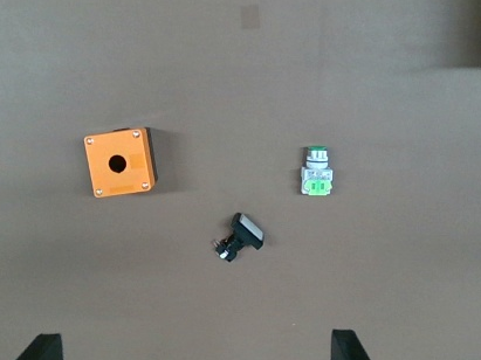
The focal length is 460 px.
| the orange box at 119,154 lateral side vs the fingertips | left |
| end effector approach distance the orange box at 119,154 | 39 cm |
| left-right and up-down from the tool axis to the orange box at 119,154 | left 12 cm; up 5 cm |
